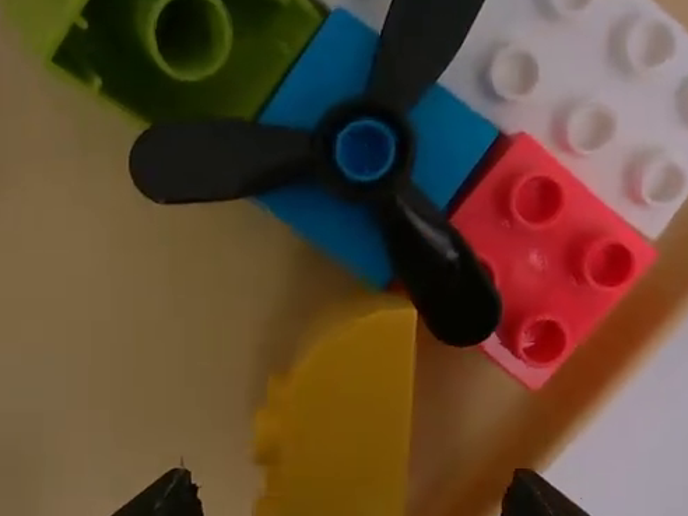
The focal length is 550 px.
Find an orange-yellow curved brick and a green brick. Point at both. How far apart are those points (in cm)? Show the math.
Orange-yellow curved brick: pixel (348, 480), depth ≈ 8.5 cm
Green brick: pixel (188, 32), depth ≈ 8.6 cm
Gap across the image ≈ 7.5 cm
Depth gap = 8.6 − 8.5 = 0.1 cm
Straight-line distance = √(gap across the image² + depth gap²) = √(7.5² + 0.1²) = 7.5 cm
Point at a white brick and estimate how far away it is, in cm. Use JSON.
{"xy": [586, 67], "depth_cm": 9.4}
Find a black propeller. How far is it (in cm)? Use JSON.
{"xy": [365, 151], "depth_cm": 8.1}
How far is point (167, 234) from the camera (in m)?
0.11
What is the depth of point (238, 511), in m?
0.12
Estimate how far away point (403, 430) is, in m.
0.08
